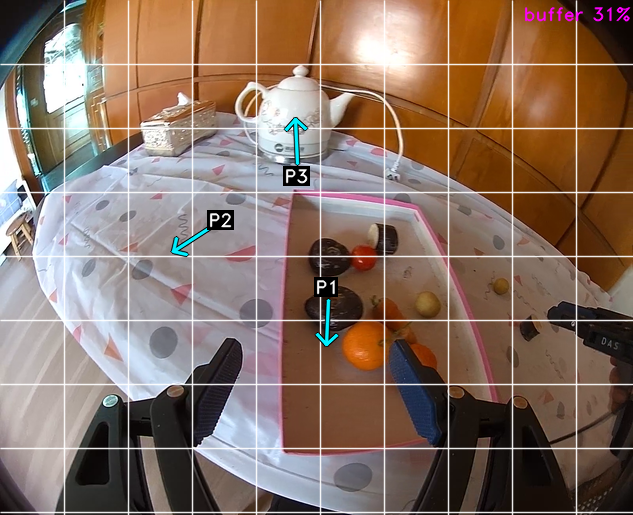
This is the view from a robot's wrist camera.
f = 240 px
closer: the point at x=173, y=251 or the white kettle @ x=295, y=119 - The point at x=173, y=251.
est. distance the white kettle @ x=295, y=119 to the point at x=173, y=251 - 306 mm.
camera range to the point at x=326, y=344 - 208 mm.
